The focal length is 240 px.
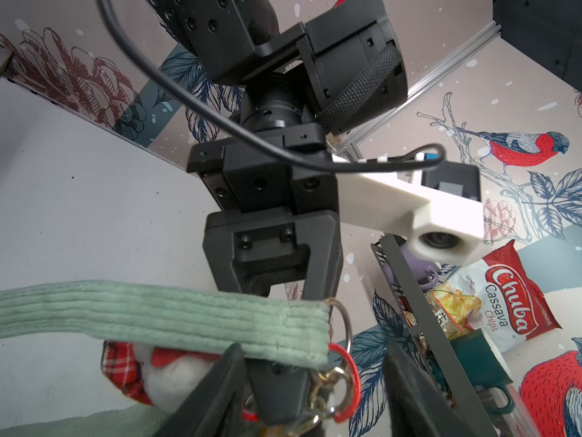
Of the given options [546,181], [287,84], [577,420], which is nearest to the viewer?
[287,84]

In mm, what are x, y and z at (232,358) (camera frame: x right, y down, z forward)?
(-20, 46, 90)

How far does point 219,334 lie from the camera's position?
3.63 inches

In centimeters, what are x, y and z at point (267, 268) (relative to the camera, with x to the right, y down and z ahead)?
(-1.1, 2.4, 12.7)

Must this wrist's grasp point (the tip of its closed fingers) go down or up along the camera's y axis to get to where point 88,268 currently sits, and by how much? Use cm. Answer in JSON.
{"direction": "down", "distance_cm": 2.8}

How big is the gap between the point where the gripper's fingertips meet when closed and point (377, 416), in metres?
0.713

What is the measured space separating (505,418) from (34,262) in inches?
29.96

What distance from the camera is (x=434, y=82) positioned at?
74.9 centimetres

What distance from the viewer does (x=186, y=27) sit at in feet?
0.504

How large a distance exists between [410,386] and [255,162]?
94 millimetres

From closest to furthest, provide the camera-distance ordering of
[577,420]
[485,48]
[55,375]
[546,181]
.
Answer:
[55,375], [577,420], [546,181], [485,48]

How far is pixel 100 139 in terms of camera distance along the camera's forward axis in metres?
0.588

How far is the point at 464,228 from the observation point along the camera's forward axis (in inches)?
4.34

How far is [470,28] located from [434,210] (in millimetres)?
886

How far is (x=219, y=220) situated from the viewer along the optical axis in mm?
125

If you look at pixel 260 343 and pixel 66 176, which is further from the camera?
pixel 66 176

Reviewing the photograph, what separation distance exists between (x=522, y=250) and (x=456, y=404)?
0.359 meters

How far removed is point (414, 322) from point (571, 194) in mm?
454

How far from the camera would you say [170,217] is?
24.59 inches

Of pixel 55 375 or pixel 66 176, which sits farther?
pixel 66 176

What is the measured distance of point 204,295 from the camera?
97 millimetres

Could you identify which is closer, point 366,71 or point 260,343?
point 260,343

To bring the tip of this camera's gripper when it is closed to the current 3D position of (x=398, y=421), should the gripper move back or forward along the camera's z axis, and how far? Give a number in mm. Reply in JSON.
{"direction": "back", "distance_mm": 19}

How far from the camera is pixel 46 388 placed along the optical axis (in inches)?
13.40

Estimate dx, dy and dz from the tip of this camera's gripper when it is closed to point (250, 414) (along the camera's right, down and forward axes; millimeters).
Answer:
(-25, 22, 4)

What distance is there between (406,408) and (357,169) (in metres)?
0.083

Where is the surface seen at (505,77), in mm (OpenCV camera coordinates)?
(610, -373, 634)
